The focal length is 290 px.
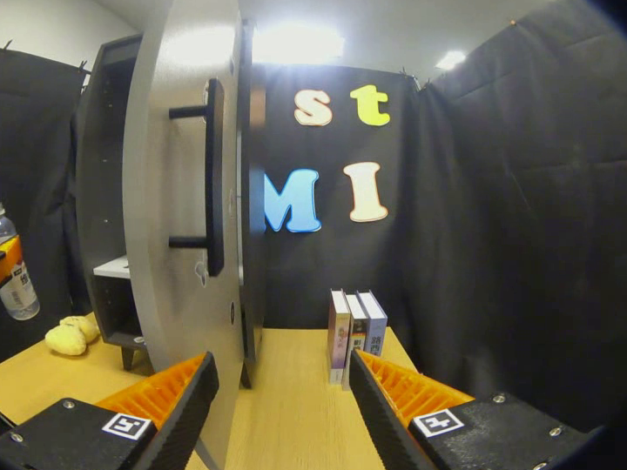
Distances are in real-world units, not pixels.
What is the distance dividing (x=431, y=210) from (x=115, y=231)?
3.466 ft

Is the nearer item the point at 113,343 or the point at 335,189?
the point at 113,343

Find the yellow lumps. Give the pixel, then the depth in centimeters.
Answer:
[70,337], 44.3 centimeters

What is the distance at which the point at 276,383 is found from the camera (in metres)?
0.56

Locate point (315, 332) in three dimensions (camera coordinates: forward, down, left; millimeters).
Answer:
(799, 337, -12)

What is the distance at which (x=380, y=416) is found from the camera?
0.290 feet

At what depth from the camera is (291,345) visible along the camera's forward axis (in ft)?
2.38

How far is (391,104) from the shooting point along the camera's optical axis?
1.20m

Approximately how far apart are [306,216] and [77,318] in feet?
2.90

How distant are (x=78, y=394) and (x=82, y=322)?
0.786ft

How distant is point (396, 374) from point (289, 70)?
155.8 cm

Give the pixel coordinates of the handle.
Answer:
[212,173]

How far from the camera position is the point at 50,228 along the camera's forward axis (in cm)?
66.8

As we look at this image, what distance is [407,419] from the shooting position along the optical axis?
0.08 metres

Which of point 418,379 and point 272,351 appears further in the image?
point 272,351

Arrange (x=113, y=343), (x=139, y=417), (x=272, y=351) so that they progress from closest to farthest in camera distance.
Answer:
(x=139, y=417) < (x=113, y=343) < (x=272, y=351)

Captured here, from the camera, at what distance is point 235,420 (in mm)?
419

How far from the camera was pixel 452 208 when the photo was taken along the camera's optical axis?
0.97 meters

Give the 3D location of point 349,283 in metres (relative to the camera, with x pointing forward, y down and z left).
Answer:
(1.040, 0.208, -0.140)
